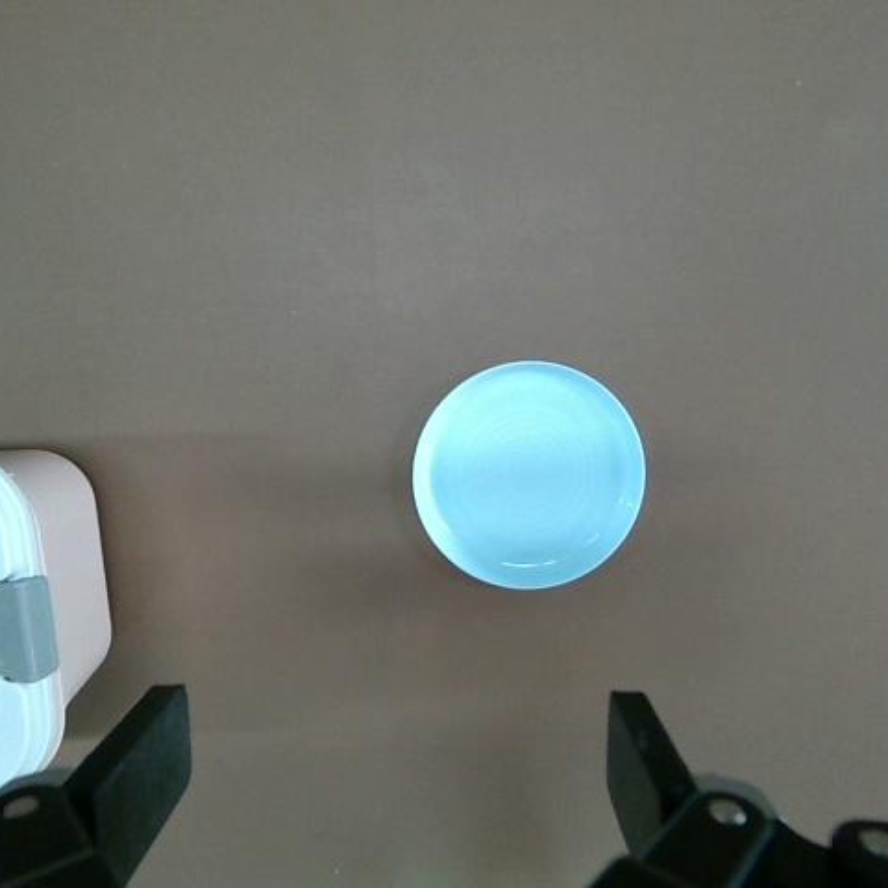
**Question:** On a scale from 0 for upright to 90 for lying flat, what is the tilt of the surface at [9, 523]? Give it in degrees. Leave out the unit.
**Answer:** 62

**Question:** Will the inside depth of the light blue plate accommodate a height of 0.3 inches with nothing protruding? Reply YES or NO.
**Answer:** YES

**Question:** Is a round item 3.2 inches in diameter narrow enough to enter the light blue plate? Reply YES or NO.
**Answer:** YES

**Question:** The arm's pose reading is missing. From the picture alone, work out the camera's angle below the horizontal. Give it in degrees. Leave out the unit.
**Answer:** 82

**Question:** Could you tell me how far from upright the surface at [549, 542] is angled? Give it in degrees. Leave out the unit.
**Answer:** 85

